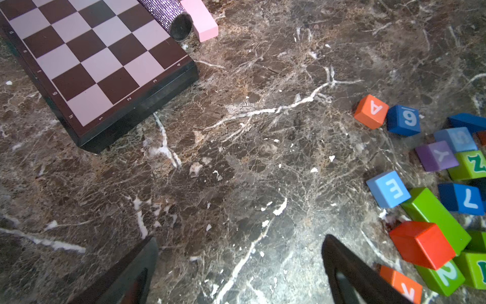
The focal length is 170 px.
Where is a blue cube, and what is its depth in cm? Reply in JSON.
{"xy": [390, 193], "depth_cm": 18.3}
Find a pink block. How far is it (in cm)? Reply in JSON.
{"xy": [205, 25], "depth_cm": 22.8}
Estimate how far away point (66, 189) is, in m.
0.175
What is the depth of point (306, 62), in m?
0.243
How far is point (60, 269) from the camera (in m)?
0.156
